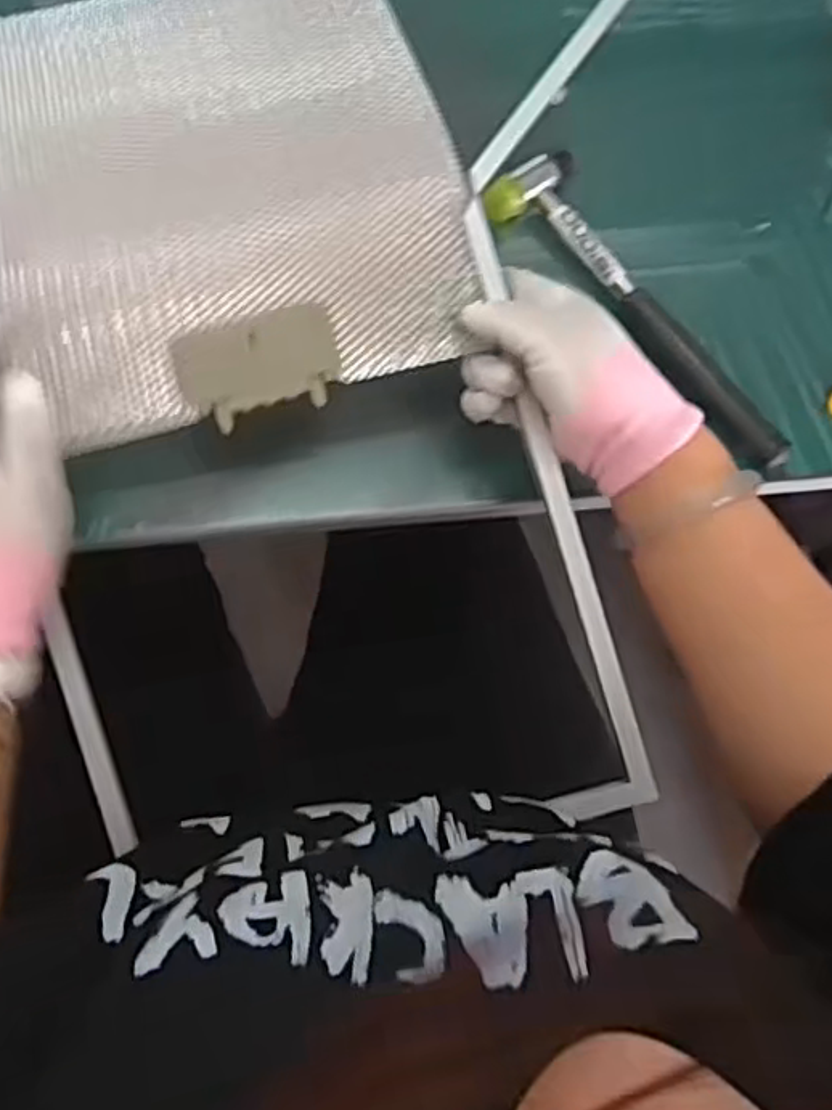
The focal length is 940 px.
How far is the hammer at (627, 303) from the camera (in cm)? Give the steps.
Edge pixels: (523, 162), (762, 474)
True span parallel to the image plane ~ 24.6 cm
Apparent span = sqrt((762 - 523)**2 + (474 - 162)**2) = 393 px
Depth = focal length * true span / apparent span = 940 * 24.6 / 393 = 58.8 cm
